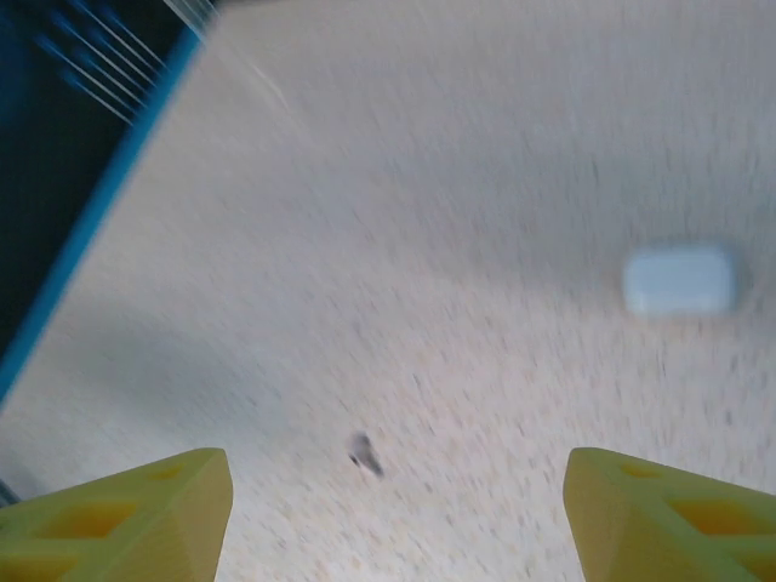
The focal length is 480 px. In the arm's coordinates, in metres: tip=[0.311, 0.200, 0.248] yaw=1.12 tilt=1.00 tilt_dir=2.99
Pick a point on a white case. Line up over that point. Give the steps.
White case: at (679, 281)
Spot straight below the gripper: (562, 514)
Offset right in the picture ≈ 0.091 m
Offset up in the picture ≈ 0.120 m
Picture right, in the arm's axes = (cos(yaw), sin(yaw)) = (cos(1.12), sin(1.12)) = (0.436, 0.900)
Picture up, in the arm's axes = (-sin(yaw), cos(yaw)) = (-0.900, 0.436)
Move = offset right · picture right + offset up · picture up = 0.091 · (0.436, 0.900) + 0.120 · (-0.900, 0.436) = (-0.068, 0.134) m
Goal = tip + move = (0.311, 0.200) + (-0.068, 0.134) = (0.243, 0.334) m
Length of the move = √((-0.068)² + 0.134²) = 0.150 m
Already lined up (within 0.02 m)? 0.150 ≥ 0.02, so no
